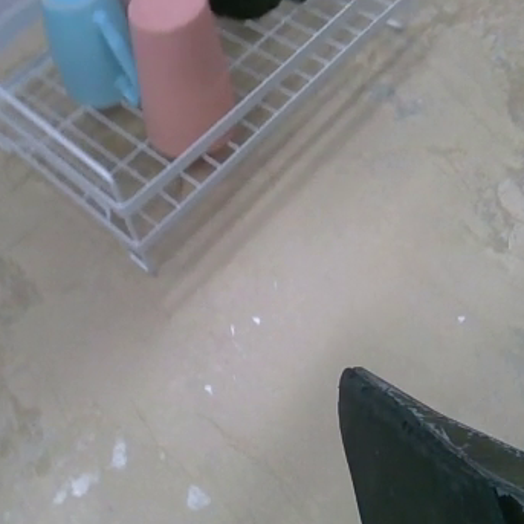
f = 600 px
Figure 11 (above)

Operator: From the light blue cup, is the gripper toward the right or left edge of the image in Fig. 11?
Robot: Right
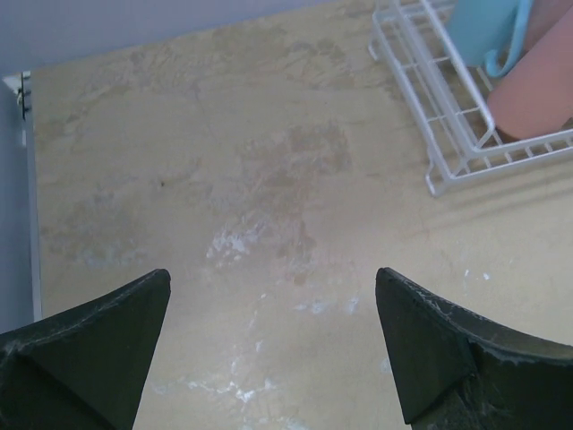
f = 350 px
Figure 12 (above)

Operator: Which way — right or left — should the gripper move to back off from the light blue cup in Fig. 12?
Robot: Left
